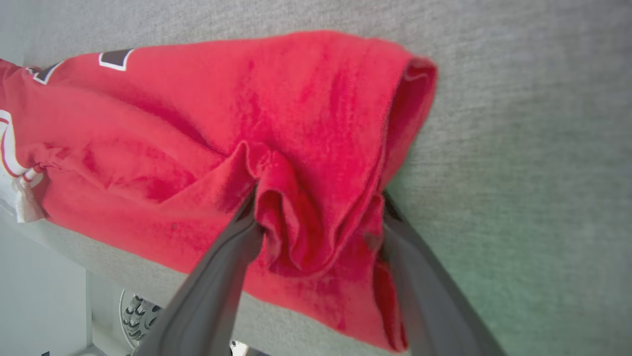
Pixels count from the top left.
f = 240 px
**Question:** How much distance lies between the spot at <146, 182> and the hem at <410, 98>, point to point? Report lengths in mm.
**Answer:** 143

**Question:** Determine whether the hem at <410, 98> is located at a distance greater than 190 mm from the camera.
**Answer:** Nope

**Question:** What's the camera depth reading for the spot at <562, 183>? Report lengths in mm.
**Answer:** 63

